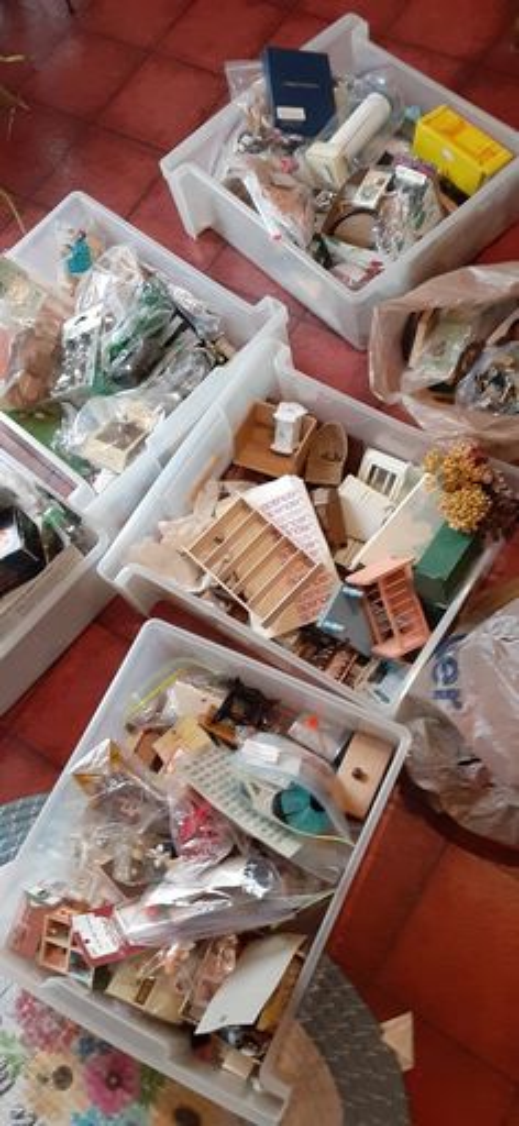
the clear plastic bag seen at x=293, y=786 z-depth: 1.81 m.
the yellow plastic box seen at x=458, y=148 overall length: 0.12 m.
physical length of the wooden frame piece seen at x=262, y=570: 0.17 m.
